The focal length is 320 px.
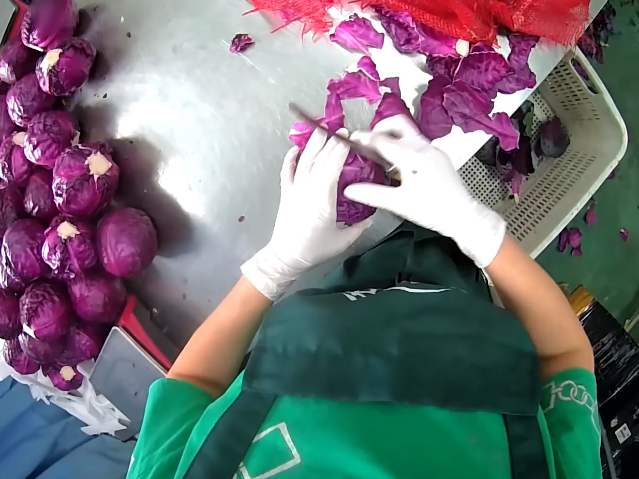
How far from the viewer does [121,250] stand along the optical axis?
402mm

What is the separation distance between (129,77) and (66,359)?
618mm

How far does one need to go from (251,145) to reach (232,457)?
0.388 meters

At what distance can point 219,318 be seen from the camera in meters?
0.334

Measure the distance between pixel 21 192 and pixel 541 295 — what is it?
797 millimetres

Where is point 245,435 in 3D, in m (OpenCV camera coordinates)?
(-0.045, 0.128, 0.174)

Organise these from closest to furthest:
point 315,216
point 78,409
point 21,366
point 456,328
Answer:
point 456,328, point 315,216, point 21,366, point 78,409

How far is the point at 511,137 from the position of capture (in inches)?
14.21

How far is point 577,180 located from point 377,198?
65.4cm

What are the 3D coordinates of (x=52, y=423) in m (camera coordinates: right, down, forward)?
(-0.796, 0.572, 0.585)

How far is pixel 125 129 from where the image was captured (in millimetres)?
438

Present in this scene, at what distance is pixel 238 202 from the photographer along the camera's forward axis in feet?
1.513

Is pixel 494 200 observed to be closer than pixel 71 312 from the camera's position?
No

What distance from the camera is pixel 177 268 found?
1.699 ft

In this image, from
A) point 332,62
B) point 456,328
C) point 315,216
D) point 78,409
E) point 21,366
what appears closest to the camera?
point 456,328

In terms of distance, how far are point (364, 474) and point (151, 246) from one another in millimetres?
445

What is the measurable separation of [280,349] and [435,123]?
1.082 feet

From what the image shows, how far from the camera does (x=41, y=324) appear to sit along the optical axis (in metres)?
0.367

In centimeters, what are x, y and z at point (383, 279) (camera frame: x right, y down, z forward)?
(7.8, 4.8, 37.9)

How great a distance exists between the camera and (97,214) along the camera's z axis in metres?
0.425

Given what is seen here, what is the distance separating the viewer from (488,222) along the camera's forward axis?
28.2 cm

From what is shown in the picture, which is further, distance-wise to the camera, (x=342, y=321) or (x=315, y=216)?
(x=315, y=216)

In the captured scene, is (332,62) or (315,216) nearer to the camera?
(315,216)
